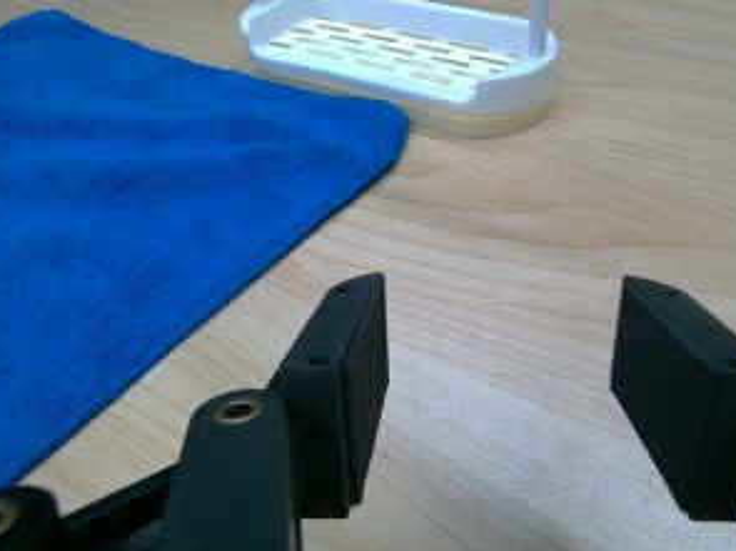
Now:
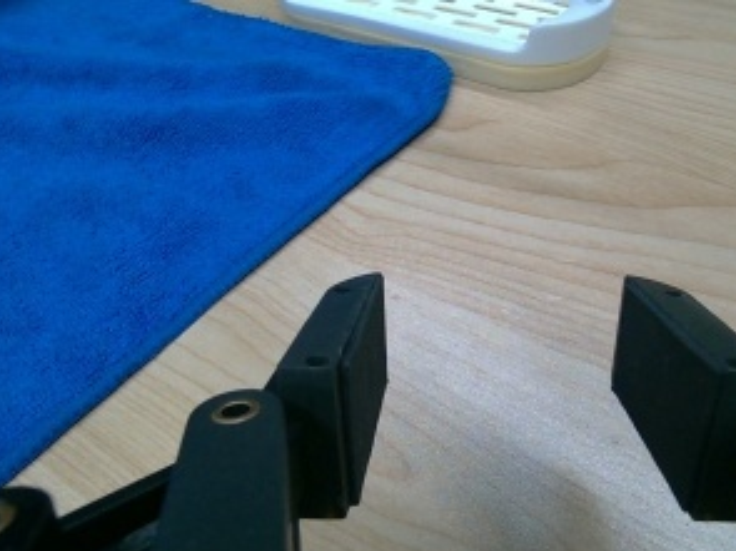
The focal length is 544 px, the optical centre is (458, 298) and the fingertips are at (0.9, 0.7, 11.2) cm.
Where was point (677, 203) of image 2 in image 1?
[611, 243]
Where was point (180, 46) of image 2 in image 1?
[156, 98]
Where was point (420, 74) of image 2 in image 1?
[378, 124]
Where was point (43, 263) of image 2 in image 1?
[17, 309]
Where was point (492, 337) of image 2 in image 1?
[432, 374]
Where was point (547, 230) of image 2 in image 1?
[489, 271]
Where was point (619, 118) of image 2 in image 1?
[563, 163]
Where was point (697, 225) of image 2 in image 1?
[628, 264]
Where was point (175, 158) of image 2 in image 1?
[146, 207]
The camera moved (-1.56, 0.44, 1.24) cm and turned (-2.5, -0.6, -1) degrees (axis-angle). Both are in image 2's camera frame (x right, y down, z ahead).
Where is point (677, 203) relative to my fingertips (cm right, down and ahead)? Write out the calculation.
In image 1: (611, 243)
Lens distortion: small
With the camera's turn undone = (611, 243) rotated by (2.5, 0.6, 1) degrees = (619, 221)
Disparity in x = 619 - 677 = -58 px
Pixels from centre = 619 - 458 = 161 px
Depth = (focal length * move right - pixels from centre * move ahead) / disparity = (544 * (-1.56) - 161 * 1.24) / (-58) = (-848.64 - 199.64) / (-58) = -1048.28 / (-58) = 18.1 cm
Right of the camera = (x - centre x) * depth / focal length = (677 - 458) * 18.1 / 544 = 7.3 cm
Down from the camera = (y - centre y) * depth / focal length = (203 - 298) * 18.1 / 544 = -3.2 cm
From the fingertips = (right, down, depth) - fingertips = (7.3, -3.2, 18.1) - (0.9, 0.7, 11.2) = (6.4, -3.9, 6.9) cm
Between the fingers? no
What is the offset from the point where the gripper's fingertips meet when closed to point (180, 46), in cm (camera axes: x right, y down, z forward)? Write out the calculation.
In image 1: (156, 98)
Lens distortion: small
With the camera's turn undone = (156, 98) rotated by (2.5, 0.6, 1) degrees = (162, 67)
Disparity in y = 67 - 46 = 21 px
Pixels from centre = 67 - 298 = -231 px
Depth = (focal length * move down - pixels from centre * move ahead) / disparity = (544 * 0.44 - (-231) * 1.24) / 21 = (239.36 - (-286.44)) / 21 = 525.8 / 21 = 25.0 cm
Right of the camera: about -12.9 cm
Down from the camera: about -11.7 cm
From the fingertips = (right, down, depth) - fingertips = (-12.9, -11.7, 25.0) - (0.9, 0.7, 11.2) = (-13.8, -12.4, 13.8) cm
Between the fingers? no
